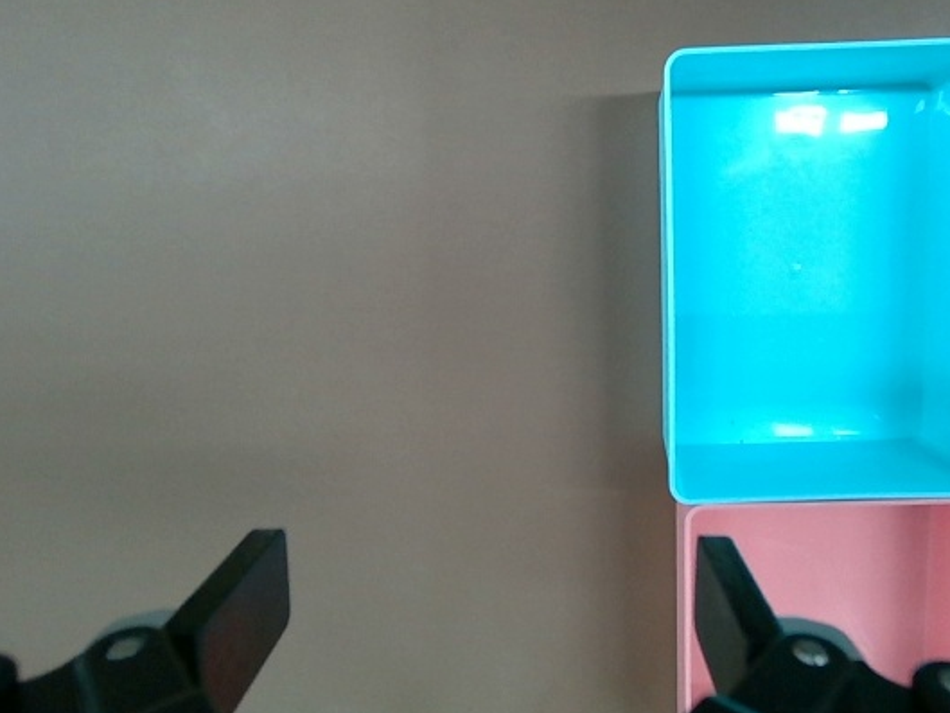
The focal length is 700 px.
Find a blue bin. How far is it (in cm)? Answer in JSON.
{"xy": [839, 176], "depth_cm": 56.4}
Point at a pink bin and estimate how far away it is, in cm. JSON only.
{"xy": [916, 577], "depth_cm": 59.7}
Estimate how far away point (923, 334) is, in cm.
57.2
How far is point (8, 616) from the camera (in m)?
0.634
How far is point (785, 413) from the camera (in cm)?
58.7
